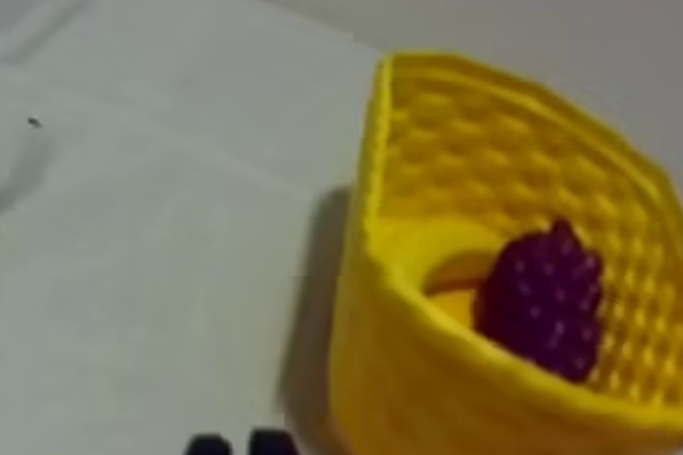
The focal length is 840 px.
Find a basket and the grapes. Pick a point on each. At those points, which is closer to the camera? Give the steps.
Basket: pixel (477, 425), depth ≈ 29.6 cm
Grapes: pixel (544, 298), depth ≈ 39.1 cm
Compare the depths: 29.6 < 39.1
Answer: basket
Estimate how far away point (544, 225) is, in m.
0.455
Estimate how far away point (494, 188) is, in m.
0.457
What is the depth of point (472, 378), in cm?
28.3
